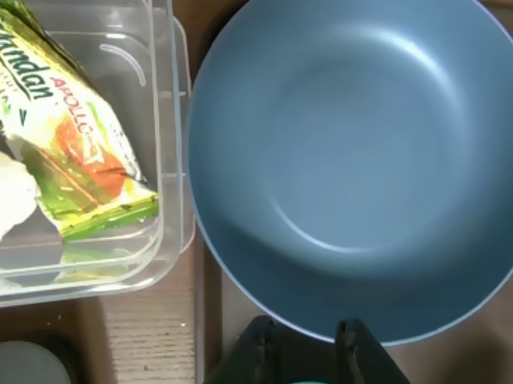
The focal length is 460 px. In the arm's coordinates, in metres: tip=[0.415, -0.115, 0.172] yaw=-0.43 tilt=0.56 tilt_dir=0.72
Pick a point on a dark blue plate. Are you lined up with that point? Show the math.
Dark blue plate: pixel (368, 134)
Where the gripper would land: (235, 260)
Gap right in the image ≈ 0.085 m
Gap up in the image ≈ 0.072 m
Image right, in the arm's axes = (cos(yaw), sin(yaw)) = (cos(-0.43), sin(-0.43)) = (0.909, -0.417)
Image up, in the arm's axes = (-sin(yaw), cos(yaw)) = (0.417, 0.909)
Move = gap right * image right + gap up * image up = 0.085 * (0.909, -0.417) + 0.072 * (0.417, 0.909) = (0.107, 0.030) m
Target = tip + move = (0.415, -0.115) + (0.107, 0.030) = (0.522, -0.085) m
Distance to move = sqrt(0.107^2 + 0.030^2) = 0.111 m
Lined up (within 0.02 m)? 0.111 >= 0.02, so no
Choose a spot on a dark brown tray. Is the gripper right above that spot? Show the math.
Dark brown tray: pixel (496, 373)
Where the gripper would land: (235, 260)
Gap right in the image ≈ 0.180 m
Gap up in the image ≈ -0.085 m
Image right, in the arm's axes = (cos(yaw), sin(yaw)) = (cos(-0.43), sin(-0.43)) = (0.909, -0.417)
Image up, in the arm's axes = (-sin(yaw), cos(yaw)) = (0.417, 0.909)
Move = gap right * image right + gap up * image up = 0.180 * (0.909, -0.417) + (-0.085) * (0.417, 0.909) = (0.128, -0.152) m
Target = tip + move = (0.415, -0.115) + (0.128, -0.152) = (0.543, -0.267) m
Distance to move = sqrt(0.128^2 + (-0.152)^2) = 0.199 m
Lined up (within 0.02 m)? 0.199 >= 0.02, so no
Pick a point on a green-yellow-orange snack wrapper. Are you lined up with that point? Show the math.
Green-yellow-orange snack wrapper: pixel (55, 120)
Where the gripper would land: (235, 260)
Gap right in the image ≈ -0.089 m
Gap up in the image ≈ 0.069 m
Image right, in the arm's axes = (cos(yaw), sin(yaw)) = (cos(-0.43), sin(-0.43)) = (0.909, -0.417)
Image up, in the arm's axes = (-sin(yaw), cos(yaw)) = (0.417, 0.909)
Move = gap right * image right + gap up * image up = -0.089 * (0.909, -0.417) + 0.069 * (0.417, 0.909) = (-0.052, 0.100) m
Target = tip + move = (0.415, -0.115) + (-0.052, 0.100) = (0.363, -0.015) m
Distance to move = sqrt((-0.052)^2 + 0.100^2) = 0.113 m
Lined up (within 0.02 m)? 0.113 >= 0.02, so no
